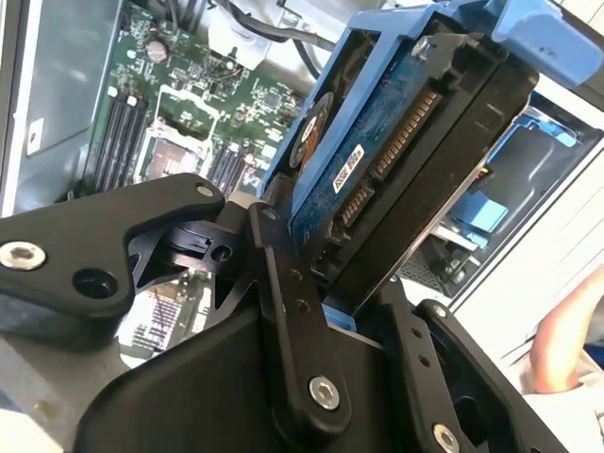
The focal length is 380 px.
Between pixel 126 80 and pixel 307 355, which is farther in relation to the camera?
pixel 126 80

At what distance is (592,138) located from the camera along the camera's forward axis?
28.7 cm

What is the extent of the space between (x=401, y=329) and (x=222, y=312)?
48mm

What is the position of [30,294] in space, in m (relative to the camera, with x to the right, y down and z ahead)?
(-0.042, 0.011, 0.058)

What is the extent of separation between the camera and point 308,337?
0.075 metres

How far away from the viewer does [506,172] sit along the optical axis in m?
0.360

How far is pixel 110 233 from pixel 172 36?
1.227 ft

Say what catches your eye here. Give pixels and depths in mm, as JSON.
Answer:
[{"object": "disk", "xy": [396, 159], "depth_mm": 95}]

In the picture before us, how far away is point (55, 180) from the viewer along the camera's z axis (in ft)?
1.258

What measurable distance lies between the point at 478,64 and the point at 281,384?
0.258 feet

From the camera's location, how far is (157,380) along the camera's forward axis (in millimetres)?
61

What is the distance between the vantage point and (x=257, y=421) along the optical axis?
0.063 metres

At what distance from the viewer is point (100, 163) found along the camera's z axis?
0.445 metres

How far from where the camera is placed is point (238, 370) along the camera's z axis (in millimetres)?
70

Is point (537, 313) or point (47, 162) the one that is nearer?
point (47, 162)

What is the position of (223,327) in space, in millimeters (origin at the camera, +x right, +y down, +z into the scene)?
(-16, 22, 78)

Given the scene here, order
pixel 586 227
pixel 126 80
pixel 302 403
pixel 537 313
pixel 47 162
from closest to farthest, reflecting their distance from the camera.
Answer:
pixel 302 403 → pixel 47 162 → pixel 126 80 → pixel 586 227 → pixel 537 313
